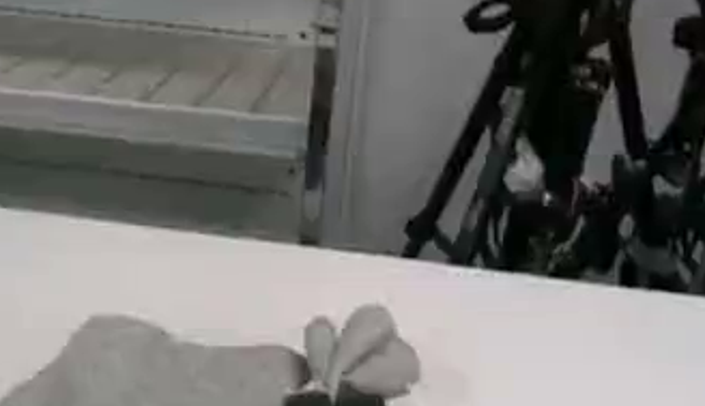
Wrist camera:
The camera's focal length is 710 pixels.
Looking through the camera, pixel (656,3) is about 43.1 inches away.
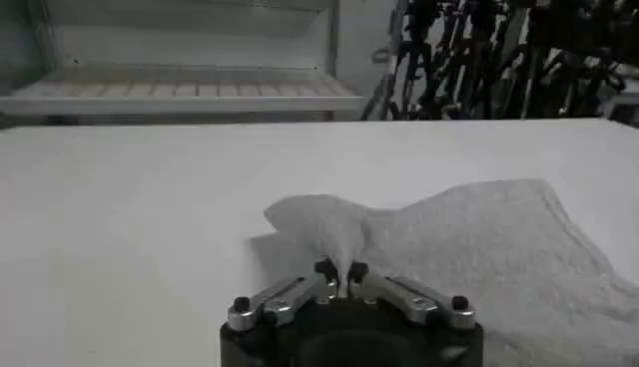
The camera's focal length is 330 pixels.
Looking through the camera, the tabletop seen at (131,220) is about 12.0 inches away.
